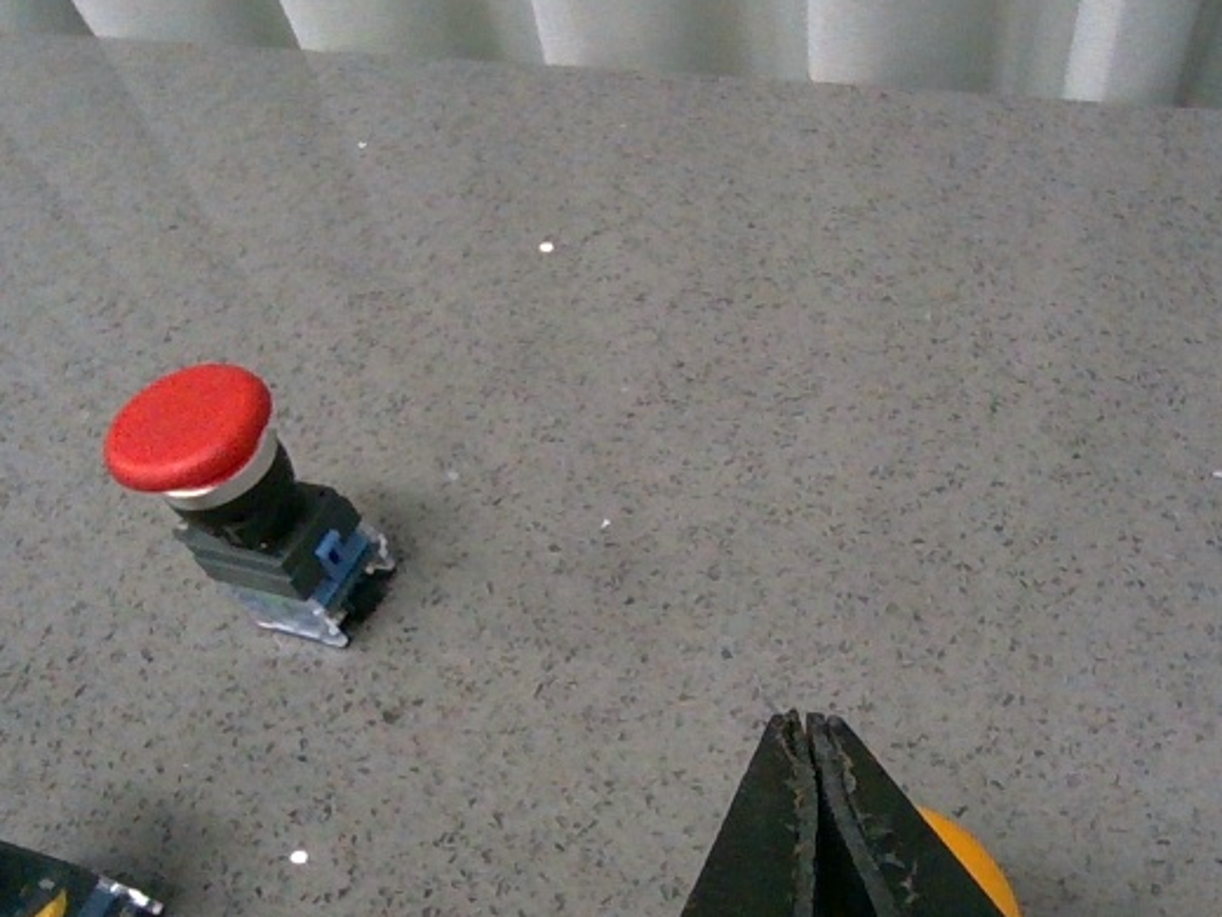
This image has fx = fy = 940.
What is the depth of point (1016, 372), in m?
0.300
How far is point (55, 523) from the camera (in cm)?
31.4
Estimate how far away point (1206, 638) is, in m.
0.234
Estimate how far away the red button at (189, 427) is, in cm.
22.7
